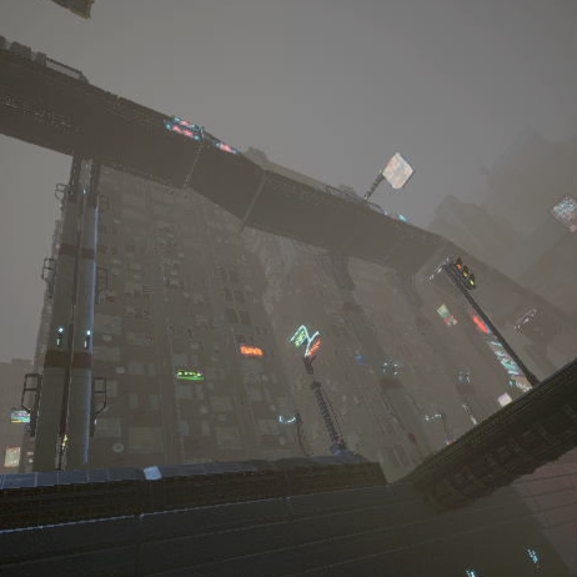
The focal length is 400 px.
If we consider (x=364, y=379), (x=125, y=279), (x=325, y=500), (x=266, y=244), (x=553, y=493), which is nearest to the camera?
(x=325, y=500)

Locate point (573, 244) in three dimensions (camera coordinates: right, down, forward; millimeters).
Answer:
(50806, -7648, 71515)

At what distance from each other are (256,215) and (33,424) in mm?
25450

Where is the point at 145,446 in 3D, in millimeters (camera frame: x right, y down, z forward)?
(-9827, 10909, 26692)

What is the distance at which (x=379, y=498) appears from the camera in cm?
1840

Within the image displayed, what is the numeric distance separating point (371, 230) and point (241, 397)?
74.2 feet

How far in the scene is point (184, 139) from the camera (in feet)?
114

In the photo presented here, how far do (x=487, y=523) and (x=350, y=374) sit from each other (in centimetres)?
2061

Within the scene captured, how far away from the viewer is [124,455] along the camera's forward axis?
24.0 metres

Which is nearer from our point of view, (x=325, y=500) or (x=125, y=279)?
(x=325, y=500)

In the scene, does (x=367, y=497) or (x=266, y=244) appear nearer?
(x=367, y=497)

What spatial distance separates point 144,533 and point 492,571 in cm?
1723

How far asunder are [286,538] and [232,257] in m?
34.1

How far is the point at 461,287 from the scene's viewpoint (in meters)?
24.0

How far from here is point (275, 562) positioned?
14.0 m

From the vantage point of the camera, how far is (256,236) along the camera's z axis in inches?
2563

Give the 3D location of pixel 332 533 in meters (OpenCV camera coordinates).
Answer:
(1.88, 10.40, 16.00)

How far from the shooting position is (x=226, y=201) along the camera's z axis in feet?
124

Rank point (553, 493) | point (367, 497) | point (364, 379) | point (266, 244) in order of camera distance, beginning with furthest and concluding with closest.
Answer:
point (266, 244)
point (364, 379)
point (553, 493)
point (367, 497)

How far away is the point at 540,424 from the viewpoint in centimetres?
1569

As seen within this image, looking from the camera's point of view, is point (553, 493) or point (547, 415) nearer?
point (547, 415)

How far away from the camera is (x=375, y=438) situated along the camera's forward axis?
35718 mm

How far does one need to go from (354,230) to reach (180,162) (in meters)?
18.2
